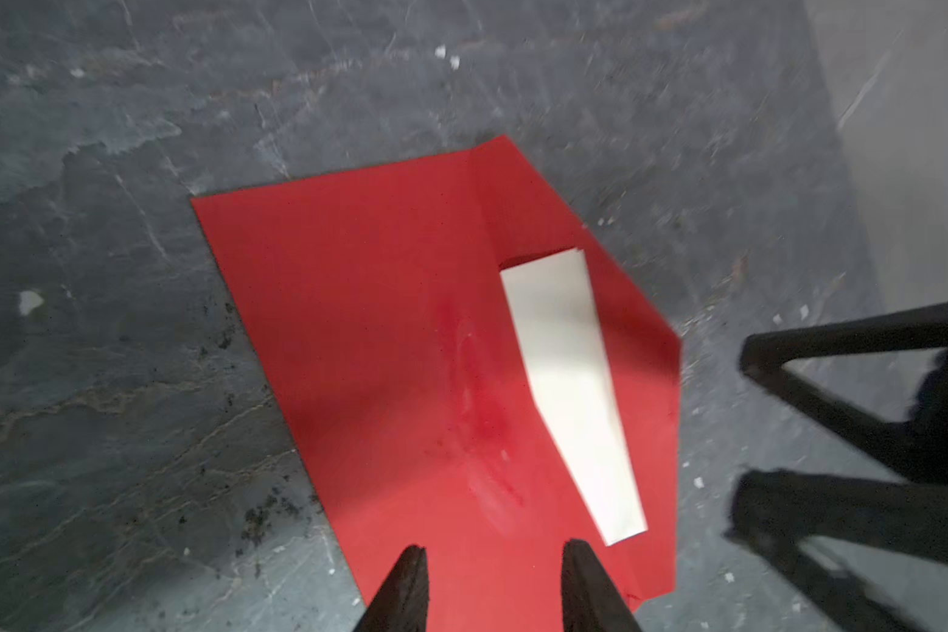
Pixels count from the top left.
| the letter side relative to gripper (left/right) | Right |
